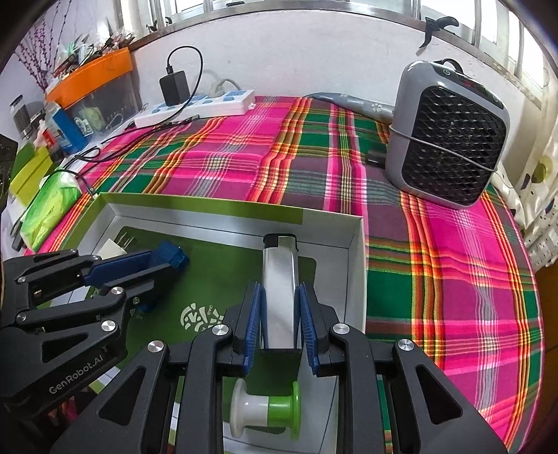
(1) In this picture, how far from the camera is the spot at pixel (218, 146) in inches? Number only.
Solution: 9.7
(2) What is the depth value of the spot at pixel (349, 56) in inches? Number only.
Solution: 11.0
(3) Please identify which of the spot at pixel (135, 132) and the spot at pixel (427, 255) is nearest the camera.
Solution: spot at pixel (427, 255)
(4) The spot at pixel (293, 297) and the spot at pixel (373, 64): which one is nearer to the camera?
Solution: spot at pixel (293, 297)
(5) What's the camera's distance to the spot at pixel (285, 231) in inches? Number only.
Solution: 5.8
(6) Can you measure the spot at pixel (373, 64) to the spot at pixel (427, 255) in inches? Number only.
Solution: 14.3
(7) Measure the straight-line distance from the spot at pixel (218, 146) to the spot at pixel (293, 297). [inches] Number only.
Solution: 8.3
